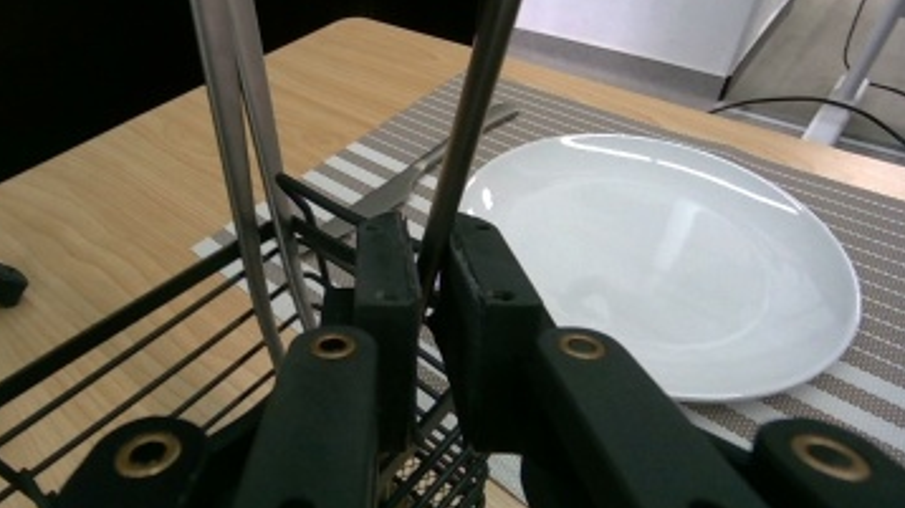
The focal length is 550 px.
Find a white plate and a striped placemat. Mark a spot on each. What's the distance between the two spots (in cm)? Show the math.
White plate: pixel (676, 254), depth: about 30.3 cm
Striped placemat: pixel (878, 221), depth: about 31.6 cm
Offset in the image plane: about 12.7 cm
Depth offset = 31.6 - 30.3 = 1.3 cm
Total distance = sqrt(offset in the image plane^2 + depth offset^2) = sqrt(12.7^2 + 1.3^2) = 12.8 cm
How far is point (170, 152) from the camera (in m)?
0.428
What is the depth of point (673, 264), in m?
0.298
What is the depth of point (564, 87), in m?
0.465
